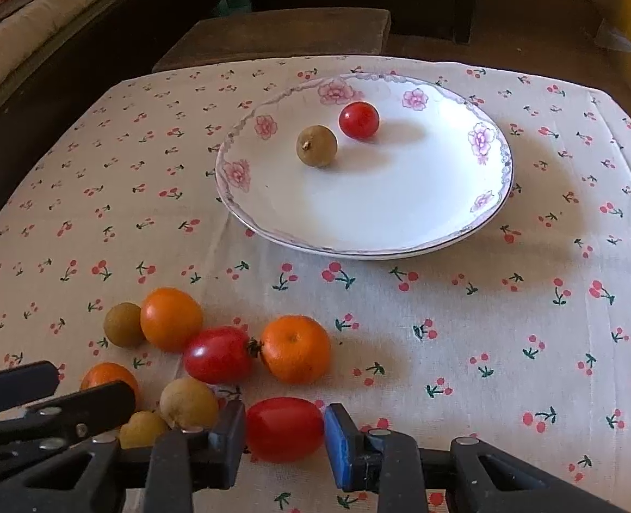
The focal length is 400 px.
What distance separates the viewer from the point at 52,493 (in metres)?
0.051

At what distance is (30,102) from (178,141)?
0.226 meters

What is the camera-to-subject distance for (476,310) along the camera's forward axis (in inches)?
8.07

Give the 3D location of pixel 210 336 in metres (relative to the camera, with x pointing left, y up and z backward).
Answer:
(0.050, -0.038, -0.187)

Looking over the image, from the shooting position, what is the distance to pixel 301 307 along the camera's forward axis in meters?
0.219

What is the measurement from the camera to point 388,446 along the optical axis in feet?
0.281

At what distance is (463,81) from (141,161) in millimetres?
297

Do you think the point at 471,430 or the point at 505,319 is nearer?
the point at 471,430

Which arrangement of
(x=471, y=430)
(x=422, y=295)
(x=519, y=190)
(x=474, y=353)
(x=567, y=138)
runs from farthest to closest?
1. (x=567, y=138)
2. (x=519, y=190)
3. (x=422, y=295)
4. (x=474, y=353)
5. (x=471, y=430)

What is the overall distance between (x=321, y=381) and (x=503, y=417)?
0.093m

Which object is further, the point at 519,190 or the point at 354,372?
the point at 519,190

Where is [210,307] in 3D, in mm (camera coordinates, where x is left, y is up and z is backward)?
(60, -29, -225)

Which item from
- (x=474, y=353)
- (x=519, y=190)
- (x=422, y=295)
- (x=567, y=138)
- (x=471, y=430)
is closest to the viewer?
(x=471, y=430)

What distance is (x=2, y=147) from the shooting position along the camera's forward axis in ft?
1.093

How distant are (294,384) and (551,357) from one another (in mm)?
137

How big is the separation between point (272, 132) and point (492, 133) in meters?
0.155

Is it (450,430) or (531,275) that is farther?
(531,275)

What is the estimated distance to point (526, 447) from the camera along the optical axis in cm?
15.8

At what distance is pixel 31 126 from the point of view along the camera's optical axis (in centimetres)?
37.0

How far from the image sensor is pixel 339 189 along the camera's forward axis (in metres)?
0.262

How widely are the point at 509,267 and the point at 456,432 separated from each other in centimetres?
10.2

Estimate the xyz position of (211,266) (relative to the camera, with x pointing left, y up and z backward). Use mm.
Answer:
(64, -5, -243)

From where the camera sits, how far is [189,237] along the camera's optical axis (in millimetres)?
260
